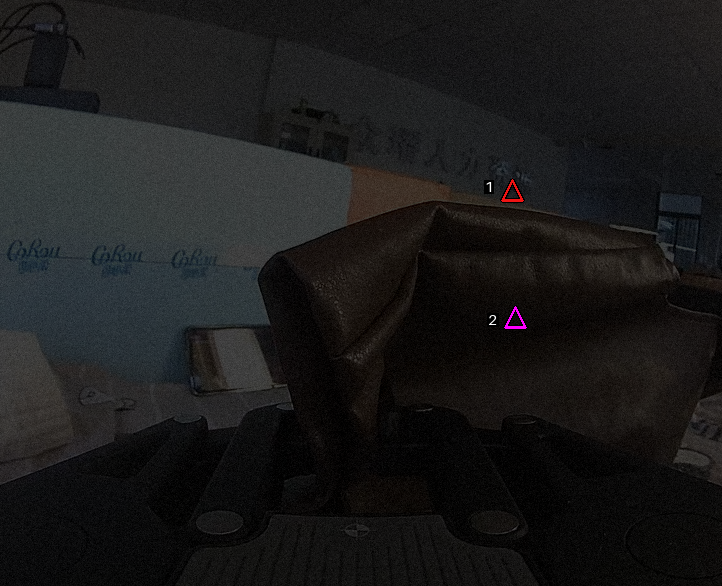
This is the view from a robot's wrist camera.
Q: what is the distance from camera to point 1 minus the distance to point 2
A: 5.61 meters
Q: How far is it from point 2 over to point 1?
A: 6.08 meters
